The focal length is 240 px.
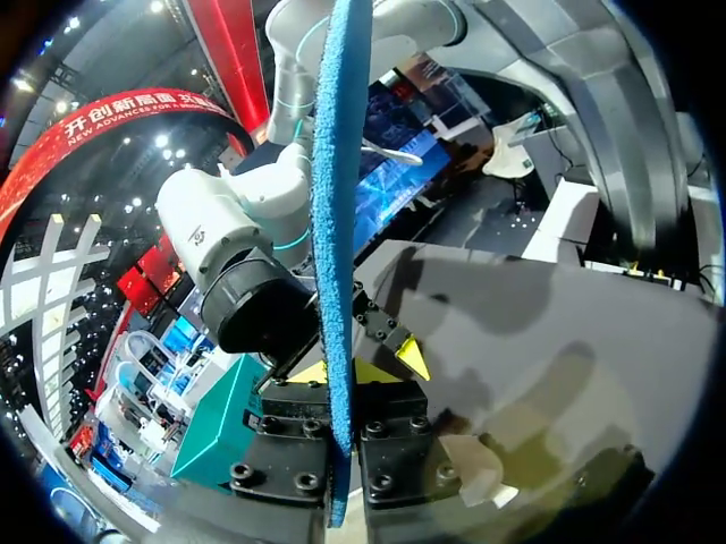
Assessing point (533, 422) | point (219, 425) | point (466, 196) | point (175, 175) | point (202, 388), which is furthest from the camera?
point (202, 388)

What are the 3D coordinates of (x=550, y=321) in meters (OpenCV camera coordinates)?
(0.249, 0.064, 0.225)

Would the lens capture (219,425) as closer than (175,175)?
No

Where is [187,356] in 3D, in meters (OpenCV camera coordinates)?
(-3.818, 1.946, 4.257)

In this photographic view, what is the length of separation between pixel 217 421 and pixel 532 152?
1608 millimetres

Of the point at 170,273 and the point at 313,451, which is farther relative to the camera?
the point at 170,273

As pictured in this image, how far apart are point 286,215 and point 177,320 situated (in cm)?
655.6

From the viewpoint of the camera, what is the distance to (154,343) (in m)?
3.88

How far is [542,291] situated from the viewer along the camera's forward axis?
0.868 ft

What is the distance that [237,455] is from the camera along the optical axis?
12.42 inches

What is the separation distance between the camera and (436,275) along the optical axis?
1.683 ft

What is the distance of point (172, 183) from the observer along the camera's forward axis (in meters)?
0.23

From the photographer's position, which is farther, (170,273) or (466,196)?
(170,273)

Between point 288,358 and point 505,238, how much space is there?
182.8 cm

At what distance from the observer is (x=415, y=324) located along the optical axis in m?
0.44

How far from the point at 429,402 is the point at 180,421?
5640 millimetres

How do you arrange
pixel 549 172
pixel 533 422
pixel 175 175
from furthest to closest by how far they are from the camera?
pixel 549 172, pixel 175 175, pixel 533 422

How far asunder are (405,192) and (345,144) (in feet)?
9.09

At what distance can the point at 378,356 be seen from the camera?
1.471 feet

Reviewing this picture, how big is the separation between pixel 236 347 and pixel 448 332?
1.067ft

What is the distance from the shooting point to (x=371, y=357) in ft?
1.51

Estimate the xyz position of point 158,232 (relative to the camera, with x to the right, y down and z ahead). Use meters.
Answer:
(-5.065, -0.988, 4.589)

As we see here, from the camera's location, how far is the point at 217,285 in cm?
13.0
